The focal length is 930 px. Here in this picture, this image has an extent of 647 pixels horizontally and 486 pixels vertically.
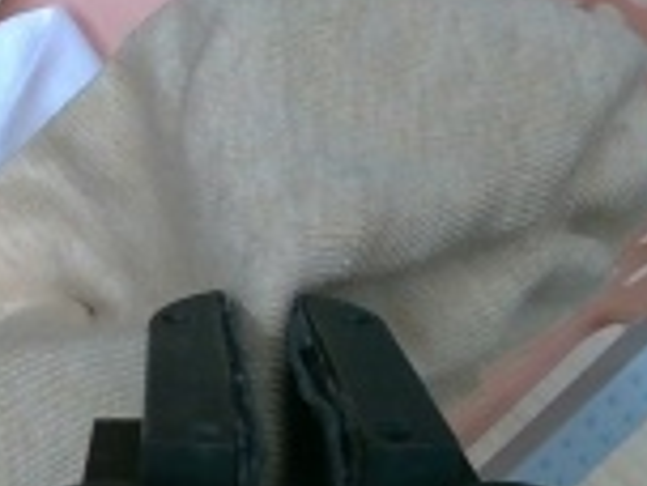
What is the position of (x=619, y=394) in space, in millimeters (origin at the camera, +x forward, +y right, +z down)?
(187, 56, 29)

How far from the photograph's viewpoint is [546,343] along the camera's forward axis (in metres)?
0.222

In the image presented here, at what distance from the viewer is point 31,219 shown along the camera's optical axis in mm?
152

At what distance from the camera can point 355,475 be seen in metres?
0.077

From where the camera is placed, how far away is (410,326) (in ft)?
0.422

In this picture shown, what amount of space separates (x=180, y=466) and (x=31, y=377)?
5.9 cm

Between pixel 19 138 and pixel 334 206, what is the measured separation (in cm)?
16.2

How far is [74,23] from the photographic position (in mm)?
258

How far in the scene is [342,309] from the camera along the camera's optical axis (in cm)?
10.2

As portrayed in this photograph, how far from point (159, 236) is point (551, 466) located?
9.2cm

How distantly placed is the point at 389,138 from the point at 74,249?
64 millimetres

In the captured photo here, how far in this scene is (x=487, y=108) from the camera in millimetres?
113

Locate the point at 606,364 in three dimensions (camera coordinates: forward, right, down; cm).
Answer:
(19.5, 5.6, 2.5)

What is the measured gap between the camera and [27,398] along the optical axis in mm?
125

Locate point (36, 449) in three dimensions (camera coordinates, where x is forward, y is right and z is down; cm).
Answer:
(12.4, -4.0, 2.9)

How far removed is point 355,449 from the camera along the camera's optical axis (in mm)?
78
